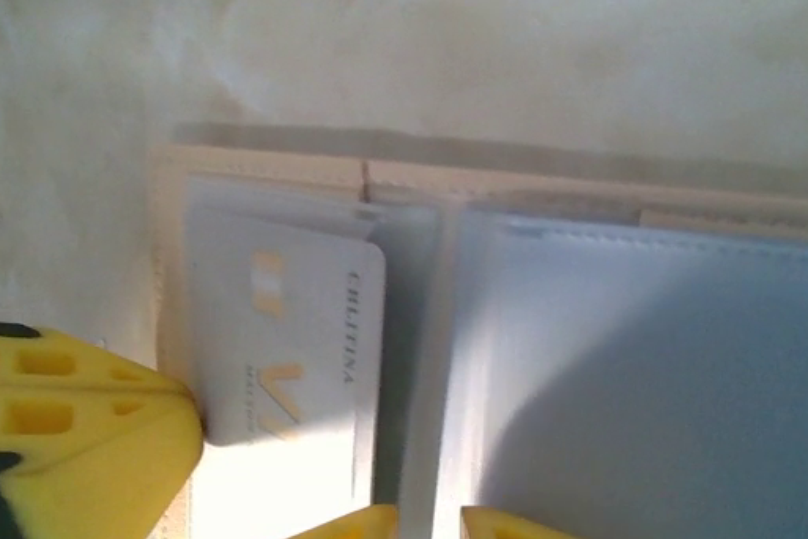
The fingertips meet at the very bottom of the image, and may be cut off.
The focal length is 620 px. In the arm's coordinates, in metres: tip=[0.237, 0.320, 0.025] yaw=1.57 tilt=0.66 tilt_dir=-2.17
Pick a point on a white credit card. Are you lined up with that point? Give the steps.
White credit card: pixel (285, 300)
Where the gripper would land if lowered straight down: (465, 511)
Offset right in the image ≈ -0.031 m
Offset up in the image ≈ 0.034 m
Image right, in the arm's axes = (cos(yaw), sin(yaw)) = (cos(1.57), sin(1.57)) = (0.001, 1.000)
Image up, in the arm's axes = (-sin(yaw), cos(yaw)) = (-1.000, 0.001)
Move = offset right * image right + offset up * image up = -0.031 * (0.001, 1.000) + 0.034 * (-1.000, 0.001) = (-0.034, -0.031) m
New position = tip + move = (0.237, 0.320) + (-0.034, -0.031) = (0.203, 0.289) m
Length of the move = sqrt((-0.034)^2 + (-0.031)^2) = 0.046 m
Lined up (within 0.02 m)? 0.046 >= 0.02, so no
